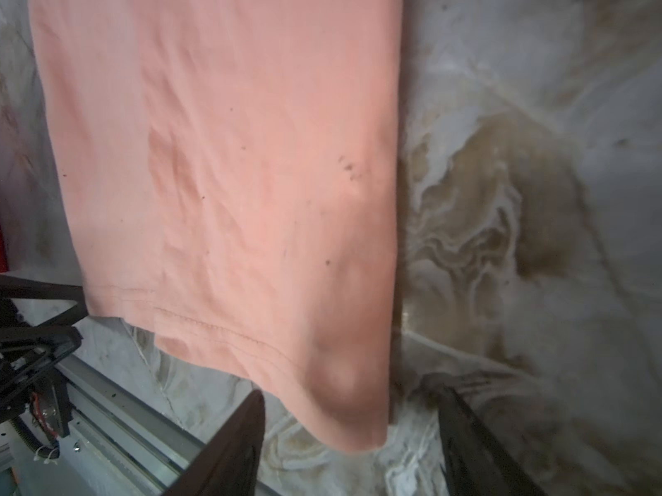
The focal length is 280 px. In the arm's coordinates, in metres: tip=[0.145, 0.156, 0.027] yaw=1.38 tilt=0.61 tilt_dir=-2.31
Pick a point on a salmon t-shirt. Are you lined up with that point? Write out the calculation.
Salmon t-shirt: at (227, 172)
Where the gripper would land if lowered straight down: (359, 390)
Gap right in the picture ≈ -0.064 m
Gap up in the picture ≈ 0.074 m
Picture right, in the arm's axes = (cos(yaw), sin(yaw)) = (cos(1.38), sin(1.38)) = (0.190, 0.982)
Picture up, in the arm's axes = (-sin(yaw), cos(yaw)) = (-0.982, 0.190)
Move = gap right * picture right + gap up * picture up = -0.064 * (0.190, 0.982) + 0.074 * (-0.982, 0.190) = (-0.085, -0.049) m
New position = tip + move = (0.145, 0.156) + (-0.085, -0.049) = (0.060, 0.107) m
Distance to move = sqrt((-0.085)^2 + (-0.049)^2) = 0.098 m
Lined up (within 0.02 m)? 0.098 >= 0.02, so no
